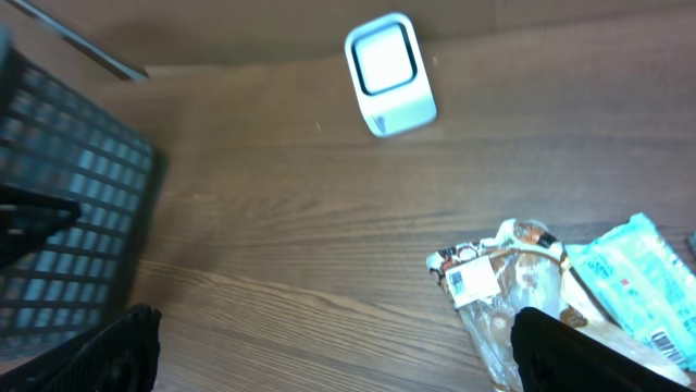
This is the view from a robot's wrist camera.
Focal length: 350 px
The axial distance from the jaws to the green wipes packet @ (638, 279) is 180mm.
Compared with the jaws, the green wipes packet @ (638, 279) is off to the right.
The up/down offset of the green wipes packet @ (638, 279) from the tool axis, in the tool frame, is 125mm down.
